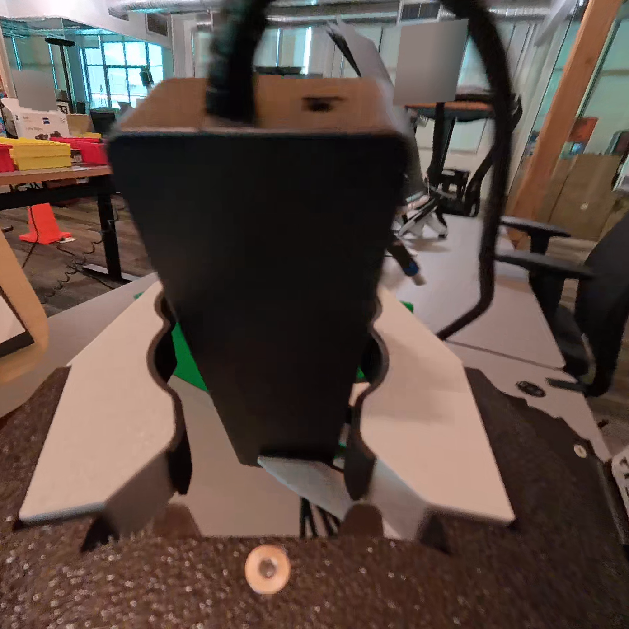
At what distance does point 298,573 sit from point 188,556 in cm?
1.6

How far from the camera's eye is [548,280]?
990mm

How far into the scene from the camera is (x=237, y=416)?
131mm

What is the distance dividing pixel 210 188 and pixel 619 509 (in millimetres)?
224

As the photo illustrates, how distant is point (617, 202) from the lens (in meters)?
4.689

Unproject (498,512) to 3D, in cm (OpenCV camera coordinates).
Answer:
(3.0, 3.3, 6.5)

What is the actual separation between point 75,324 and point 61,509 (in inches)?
22.69

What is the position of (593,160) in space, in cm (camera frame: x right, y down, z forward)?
(316.0, -178.3, 471.3)

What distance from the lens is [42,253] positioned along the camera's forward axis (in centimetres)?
265.0

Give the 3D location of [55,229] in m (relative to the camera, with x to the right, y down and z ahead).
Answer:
(-2.286, -0.738, 2.918)

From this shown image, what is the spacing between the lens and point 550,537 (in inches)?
2.44

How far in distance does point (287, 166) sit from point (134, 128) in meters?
0.026

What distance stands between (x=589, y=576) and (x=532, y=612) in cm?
1.2

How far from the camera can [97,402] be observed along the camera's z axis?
75 millimetres

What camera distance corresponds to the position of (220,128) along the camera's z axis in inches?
2.35

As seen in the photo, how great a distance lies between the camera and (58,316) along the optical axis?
0.537 meters

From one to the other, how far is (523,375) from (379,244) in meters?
0.572

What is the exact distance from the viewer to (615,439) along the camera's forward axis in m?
1.618
